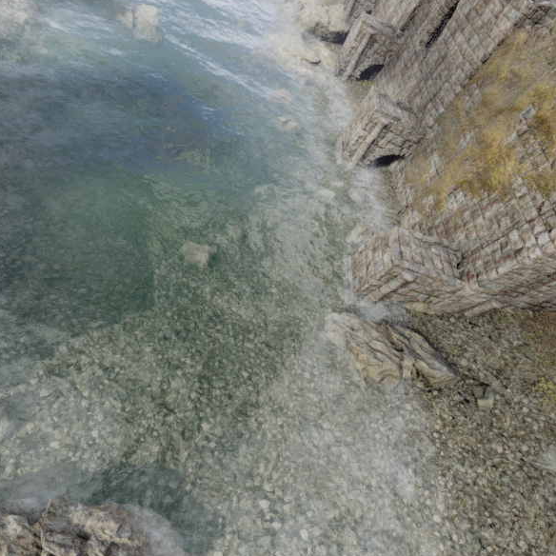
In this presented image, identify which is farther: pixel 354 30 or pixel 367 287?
pixel 354 30

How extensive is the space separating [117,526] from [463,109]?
765 inches

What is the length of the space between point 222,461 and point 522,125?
15384 millimetres

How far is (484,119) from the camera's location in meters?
12.9

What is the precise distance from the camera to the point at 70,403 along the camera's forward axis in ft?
27.6

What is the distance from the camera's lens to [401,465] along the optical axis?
9.83 m

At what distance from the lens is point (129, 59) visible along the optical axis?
1802cm

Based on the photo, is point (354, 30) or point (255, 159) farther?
point (354, 30)

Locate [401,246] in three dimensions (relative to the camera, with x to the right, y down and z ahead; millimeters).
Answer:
(4666, -1189, 11463)

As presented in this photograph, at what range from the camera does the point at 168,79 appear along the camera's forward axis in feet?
60.2

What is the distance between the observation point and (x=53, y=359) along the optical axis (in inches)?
347

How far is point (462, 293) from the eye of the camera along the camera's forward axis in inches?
462

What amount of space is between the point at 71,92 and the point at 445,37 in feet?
64.1

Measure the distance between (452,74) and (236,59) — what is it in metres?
14.2

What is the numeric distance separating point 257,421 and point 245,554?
10.6 feet

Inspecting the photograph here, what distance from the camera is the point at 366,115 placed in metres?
16.2

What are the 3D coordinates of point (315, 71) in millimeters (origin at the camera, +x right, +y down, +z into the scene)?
(2721, -14794, 22273)

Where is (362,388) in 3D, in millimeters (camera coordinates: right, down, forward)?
(3088, 4073, 10987)

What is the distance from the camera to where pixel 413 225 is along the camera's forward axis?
15.7 m

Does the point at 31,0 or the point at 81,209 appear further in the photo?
the point at 31,0

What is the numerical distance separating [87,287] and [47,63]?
12558 millimetres

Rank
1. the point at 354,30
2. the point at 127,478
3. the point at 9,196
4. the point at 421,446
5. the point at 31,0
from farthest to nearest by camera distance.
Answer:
the point at 354,30, the point at 31,0, the point at 9,196, the point at 421,446, the point at 127,478

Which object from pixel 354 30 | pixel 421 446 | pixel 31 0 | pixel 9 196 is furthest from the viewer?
pixel 354 30
